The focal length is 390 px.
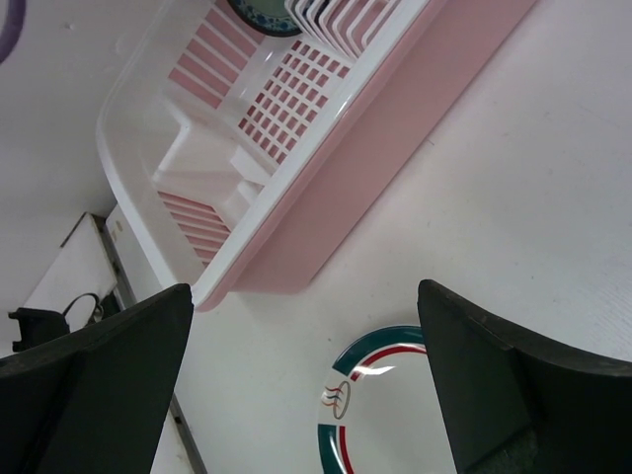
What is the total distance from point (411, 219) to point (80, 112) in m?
0.55

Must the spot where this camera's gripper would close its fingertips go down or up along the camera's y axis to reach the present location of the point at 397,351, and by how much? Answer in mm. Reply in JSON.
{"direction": "down", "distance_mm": 77}

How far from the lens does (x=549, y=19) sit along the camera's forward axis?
33.5cm

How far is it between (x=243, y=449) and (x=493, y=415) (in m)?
0.39

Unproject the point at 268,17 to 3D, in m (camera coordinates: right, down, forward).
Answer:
(-0.059, -0.263, 0.457)

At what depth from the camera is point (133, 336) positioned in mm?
103

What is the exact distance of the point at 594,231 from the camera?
0.28 m

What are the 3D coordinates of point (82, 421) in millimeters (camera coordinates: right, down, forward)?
(-49, 38, 80)

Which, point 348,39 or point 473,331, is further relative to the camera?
point 348,39

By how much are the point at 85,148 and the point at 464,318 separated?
0.71 m

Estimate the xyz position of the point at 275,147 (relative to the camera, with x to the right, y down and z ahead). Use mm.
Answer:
(-52, -111, 468)

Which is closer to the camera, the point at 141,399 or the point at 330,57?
the point at 141,399

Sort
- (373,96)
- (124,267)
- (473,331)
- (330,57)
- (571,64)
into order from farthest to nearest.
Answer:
(124,267)
(330,57)
(571,64)
(373,96)
(473,331)

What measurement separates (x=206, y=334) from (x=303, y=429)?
0.576 ft

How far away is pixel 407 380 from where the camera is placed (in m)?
0.33

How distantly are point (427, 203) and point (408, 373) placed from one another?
152 millimetres

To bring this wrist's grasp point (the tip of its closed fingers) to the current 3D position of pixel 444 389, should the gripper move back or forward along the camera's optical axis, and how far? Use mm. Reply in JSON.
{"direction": "back", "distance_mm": 32}

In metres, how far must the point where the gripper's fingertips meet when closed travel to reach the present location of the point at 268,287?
0.20

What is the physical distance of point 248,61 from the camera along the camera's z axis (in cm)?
50.0

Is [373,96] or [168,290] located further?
[373,96]

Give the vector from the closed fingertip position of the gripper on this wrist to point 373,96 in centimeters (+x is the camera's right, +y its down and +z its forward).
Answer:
(4.2, -11.3, 10.7)

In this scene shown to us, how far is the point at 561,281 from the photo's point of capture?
0.29 meters

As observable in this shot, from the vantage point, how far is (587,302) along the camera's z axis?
0.899 feet

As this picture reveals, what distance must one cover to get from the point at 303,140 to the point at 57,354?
0.20m

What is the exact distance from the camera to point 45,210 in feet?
2.22

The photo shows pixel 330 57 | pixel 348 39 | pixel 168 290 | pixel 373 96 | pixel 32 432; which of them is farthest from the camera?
pixel 330 57

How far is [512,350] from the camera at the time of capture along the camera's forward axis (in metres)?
0.08
